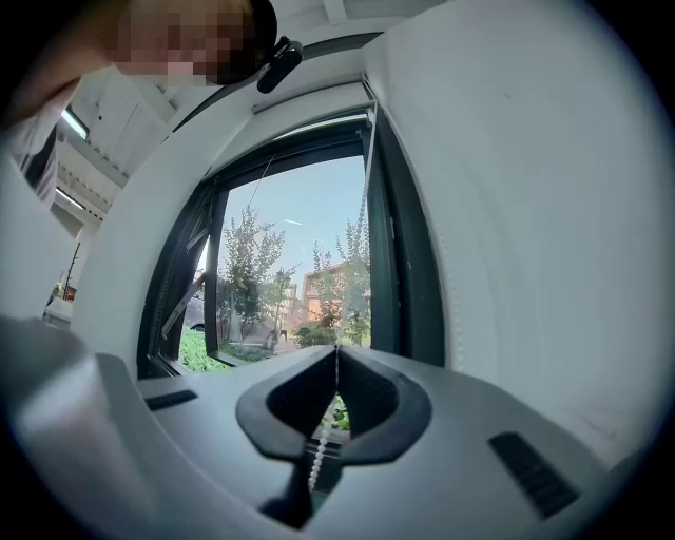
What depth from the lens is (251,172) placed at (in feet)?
1.762

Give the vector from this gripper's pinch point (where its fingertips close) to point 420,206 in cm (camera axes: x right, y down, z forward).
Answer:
(13.0, -14.3, 10.9)

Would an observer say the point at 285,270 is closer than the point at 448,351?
No

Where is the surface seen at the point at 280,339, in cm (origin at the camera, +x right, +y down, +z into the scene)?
(-18.3, 23.0, 45.8)

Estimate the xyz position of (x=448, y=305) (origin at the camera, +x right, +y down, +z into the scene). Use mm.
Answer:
(118, 42, 147)

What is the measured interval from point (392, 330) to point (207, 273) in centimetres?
70.8

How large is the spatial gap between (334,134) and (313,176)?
0.518ft

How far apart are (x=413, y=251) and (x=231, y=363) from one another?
0.683m

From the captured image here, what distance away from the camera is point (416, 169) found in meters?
0.225

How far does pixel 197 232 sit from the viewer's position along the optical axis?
1.678 feet

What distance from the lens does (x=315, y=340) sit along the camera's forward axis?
0.426 meters

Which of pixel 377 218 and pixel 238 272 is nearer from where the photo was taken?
pixel 377 218

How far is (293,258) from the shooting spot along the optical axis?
1.591ft

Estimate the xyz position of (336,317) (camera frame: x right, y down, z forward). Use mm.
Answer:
(-3, 142, 422)

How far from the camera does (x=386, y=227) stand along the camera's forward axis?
0.838ft

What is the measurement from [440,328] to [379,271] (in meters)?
0.112

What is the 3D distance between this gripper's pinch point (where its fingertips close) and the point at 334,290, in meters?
0.328

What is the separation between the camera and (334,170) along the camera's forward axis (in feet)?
1.623

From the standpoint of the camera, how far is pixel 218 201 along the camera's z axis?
591mm

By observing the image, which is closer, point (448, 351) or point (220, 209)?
point (448, 351)

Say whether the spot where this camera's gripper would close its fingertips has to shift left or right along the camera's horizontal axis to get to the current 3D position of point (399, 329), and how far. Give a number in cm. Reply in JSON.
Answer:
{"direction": "right", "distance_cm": 8.9}

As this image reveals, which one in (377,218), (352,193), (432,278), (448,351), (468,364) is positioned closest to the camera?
(468,364)

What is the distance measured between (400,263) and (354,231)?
245 mm

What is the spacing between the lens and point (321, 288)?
1.465ft

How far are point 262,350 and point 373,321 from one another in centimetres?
45.5

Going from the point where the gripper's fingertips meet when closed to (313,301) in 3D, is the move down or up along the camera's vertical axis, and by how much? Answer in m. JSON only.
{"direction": "down", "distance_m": 0.048}

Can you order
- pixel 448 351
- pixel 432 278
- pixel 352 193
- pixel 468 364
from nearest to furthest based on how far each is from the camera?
pixel 468 364 → pixel 448 351 → pixel 432 278 → pixel 352 193
